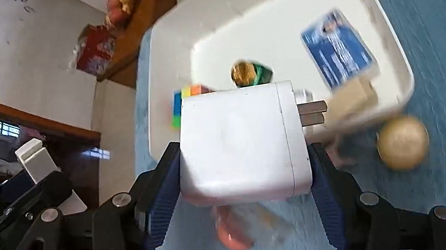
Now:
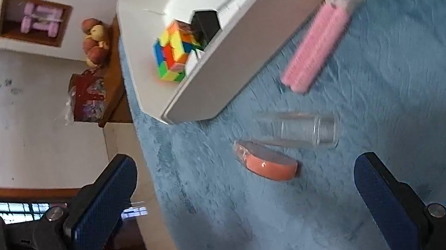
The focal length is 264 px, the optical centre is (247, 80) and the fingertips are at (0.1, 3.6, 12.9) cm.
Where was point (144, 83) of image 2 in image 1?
[158, 128]
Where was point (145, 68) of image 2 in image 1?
[162, 113]
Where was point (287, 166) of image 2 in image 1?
[244, 243]
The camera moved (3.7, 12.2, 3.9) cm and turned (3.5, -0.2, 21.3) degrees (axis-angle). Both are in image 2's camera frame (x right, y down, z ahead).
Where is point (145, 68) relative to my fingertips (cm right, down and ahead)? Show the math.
Same point in image 1: (162, 113)
Lens distortion: small
With the camera's turn undone = (162, 113) rotated by (-3.5, 0.2, -21.3) degrees = (183, 158)
Parallax in y = 158 - 68 = 90 px
Pixels from centre = 158 - 80 = 78 px
Depth = (focal length * move down - pixels from centre * move ahead) / parallax = (264 * 12.2 - 78 * 3.9) / 90 = (3220.8 - 304.2) / 90 = 2916.6 / 90 = 32.4 cm
Right of the camera: about -13.2 cm
Down from the camera: about -1.4 cm
Offset = (right, down, depth) - fingertips = (-13.2, -1.4, 32.4) - (0.1, 3.6, 12.9) = (-13.3, -5.0, 19.5) cm
Between the fingers? no
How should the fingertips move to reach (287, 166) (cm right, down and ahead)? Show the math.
Same point in image 1: (244, 243)
Lens distortion: too large to triangulate
Depth: about 21.1 cm
Right of the camera: about 3.4 cm
Down from the camera: about 7.2 cm
Offset = (right, down, depth) - fingertips = (3.4, 7.2, 21.1) - (0.1, 3.6, 12.9) = (3.3, 3.6, 8.2) cm
Between the fingers? no
